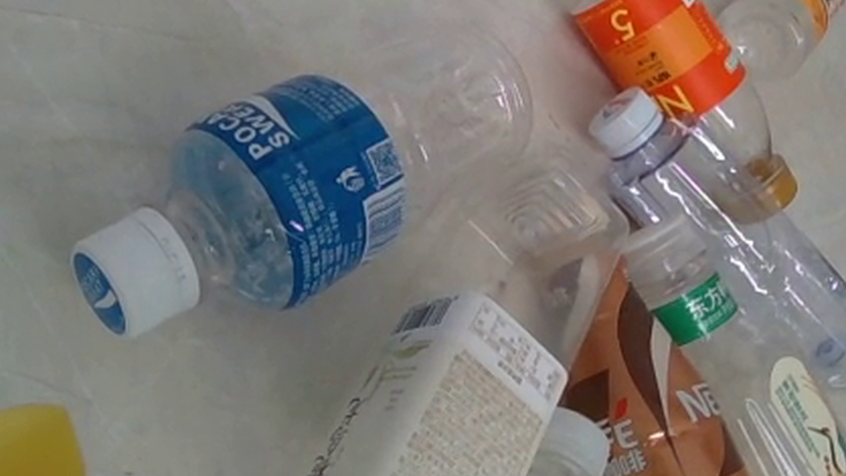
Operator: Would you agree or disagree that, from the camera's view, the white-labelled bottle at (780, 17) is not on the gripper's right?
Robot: disagree
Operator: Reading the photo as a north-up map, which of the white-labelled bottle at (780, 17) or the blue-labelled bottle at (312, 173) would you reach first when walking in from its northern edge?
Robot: the white-labelled bottle
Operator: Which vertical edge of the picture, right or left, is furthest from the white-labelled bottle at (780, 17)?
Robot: left
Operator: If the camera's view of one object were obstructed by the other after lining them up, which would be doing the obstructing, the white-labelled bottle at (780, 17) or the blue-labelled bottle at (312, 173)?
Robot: the blue-labelled bottle
